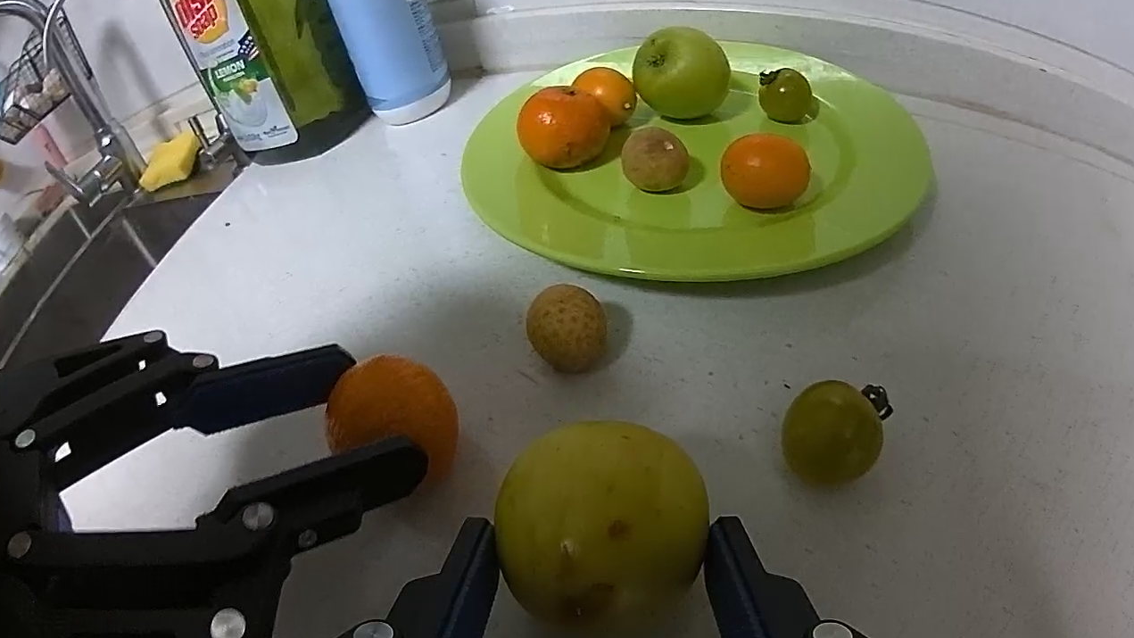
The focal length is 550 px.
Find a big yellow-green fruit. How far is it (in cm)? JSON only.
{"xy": [600, 510], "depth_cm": 10.0}
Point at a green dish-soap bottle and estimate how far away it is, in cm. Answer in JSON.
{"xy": [259, 44], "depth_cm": 25.0}
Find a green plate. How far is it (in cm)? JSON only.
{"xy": [585, 217], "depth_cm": 21.2}
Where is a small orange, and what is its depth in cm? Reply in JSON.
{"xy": [382, 398], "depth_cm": 13.9}
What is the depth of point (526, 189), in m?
0.23
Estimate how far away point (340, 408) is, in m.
0.14
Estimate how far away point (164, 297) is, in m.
0.27
